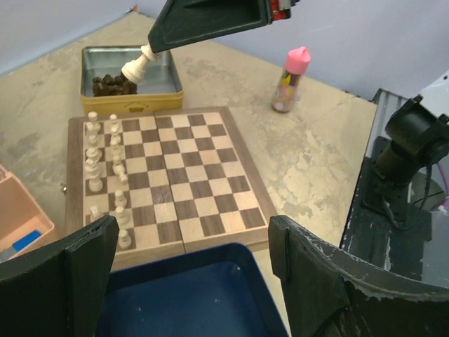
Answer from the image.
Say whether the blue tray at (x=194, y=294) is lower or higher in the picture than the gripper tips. lower
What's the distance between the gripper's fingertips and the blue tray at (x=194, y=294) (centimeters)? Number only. 25.3
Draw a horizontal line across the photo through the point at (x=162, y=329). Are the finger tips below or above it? above
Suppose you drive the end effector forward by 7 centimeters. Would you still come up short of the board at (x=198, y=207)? yep
